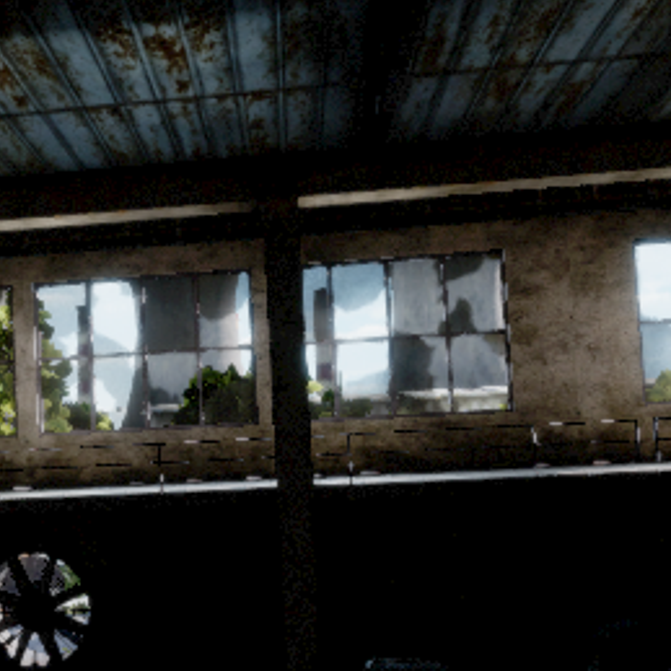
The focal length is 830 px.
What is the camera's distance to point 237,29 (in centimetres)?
1026

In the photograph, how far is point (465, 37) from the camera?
11.2 m

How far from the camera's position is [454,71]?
1203 centimetres

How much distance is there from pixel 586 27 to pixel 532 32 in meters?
0.65

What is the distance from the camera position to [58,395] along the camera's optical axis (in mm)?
30433

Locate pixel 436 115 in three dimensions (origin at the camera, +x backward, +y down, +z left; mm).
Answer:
(-13422, -3285, -1386)

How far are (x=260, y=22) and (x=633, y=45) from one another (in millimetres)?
4994

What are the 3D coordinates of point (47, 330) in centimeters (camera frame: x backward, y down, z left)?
(-3104, -18, 1133)

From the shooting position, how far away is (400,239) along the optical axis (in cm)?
1413

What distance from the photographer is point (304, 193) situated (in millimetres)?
10988

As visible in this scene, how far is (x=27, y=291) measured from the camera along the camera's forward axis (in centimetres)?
1368

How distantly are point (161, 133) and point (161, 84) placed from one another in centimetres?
162

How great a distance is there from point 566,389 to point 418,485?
3.85 meters

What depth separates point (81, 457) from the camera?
13.3 metres

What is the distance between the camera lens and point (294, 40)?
10.7 m

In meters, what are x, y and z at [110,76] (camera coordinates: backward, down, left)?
(-10.97, -3.39, 3.05)
